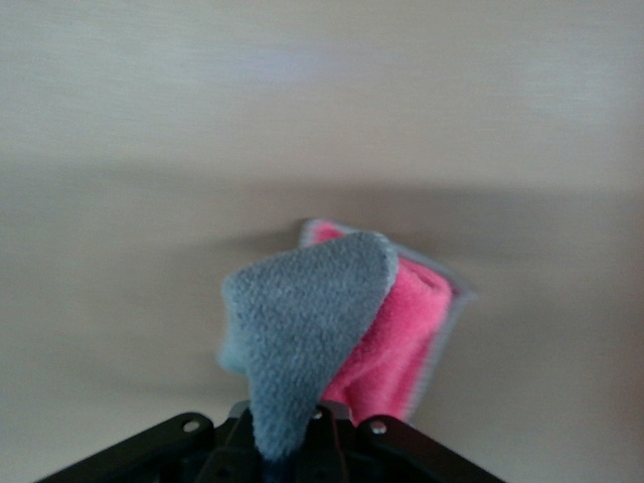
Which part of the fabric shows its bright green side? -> None; the bright side is pink
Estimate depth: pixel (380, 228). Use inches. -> about 6.3 inches
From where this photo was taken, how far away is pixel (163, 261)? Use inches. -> about 6.3 inches
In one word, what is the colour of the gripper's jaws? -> Black
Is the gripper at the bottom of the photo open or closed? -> Closed, gripping fabric
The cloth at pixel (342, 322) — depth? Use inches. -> about 4.8 inches
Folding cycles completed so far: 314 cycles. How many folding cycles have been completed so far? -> A total of 314 folding cycles have been completed so far.
